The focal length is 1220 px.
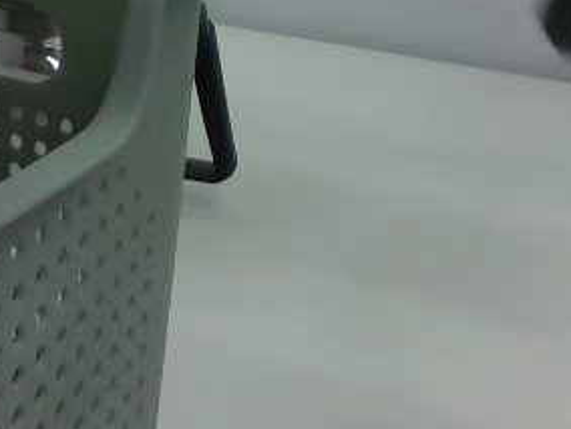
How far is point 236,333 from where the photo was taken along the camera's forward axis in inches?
20.23

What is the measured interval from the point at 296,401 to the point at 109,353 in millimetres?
164

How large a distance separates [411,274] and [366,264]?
0.068 ft

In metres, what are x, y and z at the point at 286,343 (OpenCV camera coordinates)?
(0.000, 0.053, 0.511)

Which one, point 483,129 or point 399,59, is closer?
point 483,129

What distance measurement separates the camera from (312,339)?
0.517 metres

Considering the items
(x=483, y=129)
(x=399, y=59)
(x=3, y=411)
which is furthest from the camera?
(x=399, y=59)

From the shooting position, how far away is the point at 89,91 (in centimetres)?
38.3

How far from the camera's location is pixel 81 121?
1.271ft

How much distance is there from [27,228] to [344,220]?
388mm

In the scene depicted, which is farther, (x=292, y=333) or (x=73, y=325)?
(x=292, y=333)

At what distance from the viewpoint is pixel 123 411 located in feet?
1.116

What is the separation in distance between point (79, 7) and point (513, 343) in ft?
0.831

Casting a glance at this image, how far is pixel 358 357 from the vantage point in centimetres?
50.7

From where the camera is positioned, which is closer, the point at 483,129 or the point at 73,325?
the point at 73,325

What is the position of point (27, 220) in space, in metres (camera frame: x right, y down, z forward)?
(-0.053, 0.001, 0.249)

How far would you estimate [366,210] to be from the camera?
646 millimetres

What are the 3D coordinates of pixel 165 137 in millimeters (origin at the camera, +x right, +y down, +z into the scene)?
(-31, -20, 321)

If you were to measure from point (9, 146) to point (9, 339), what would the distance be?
0.501 feet

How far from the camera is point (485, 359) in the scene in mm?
517

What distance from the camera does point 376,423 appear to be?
1.526ft

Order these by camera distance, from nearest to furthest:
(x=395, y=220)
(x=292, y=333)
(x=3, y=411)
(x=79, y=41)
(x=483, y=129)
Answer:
(x=3, y=411)
(x=79, y=41)
(x=292, y=333)
(x=395, y=220)
(x=483, y=129)

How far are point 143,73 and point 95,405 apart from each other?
0.093 m
